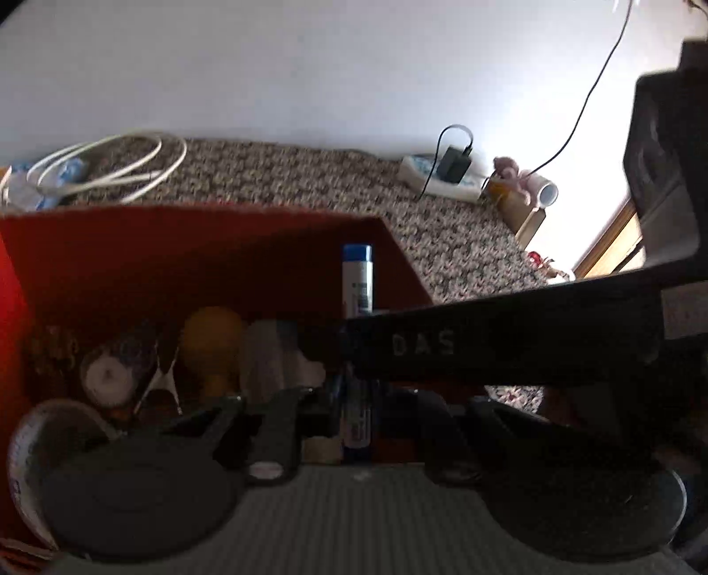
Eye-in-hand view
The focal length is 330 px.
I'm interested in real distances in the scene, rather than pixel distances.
[INFO] the point at (x=589, y=228) to the point at (x=386, y=322) dist: 141cm.
[INFO] camera depth of the point at (x=556, y=223): 101cm.
[INFO] farther one between the point at (x=232, y=322) and the point at (x=589, y=228): The point at (x=589, y=228).
[INFO] the point at (x=386, y=322) z distance from camera: 9cm.
[INFO] the point at (x=448, y=153) to the point at (x=556, y=223) straight line: 69cm.
[INFO] the point at (x=429, y=279) distance to camera: 42cm.
[INFO] the point at (x=448, y=153) z distance from camera: 56cm.
[INFO] camera range to the point at (x=544, y=104): 65cm.
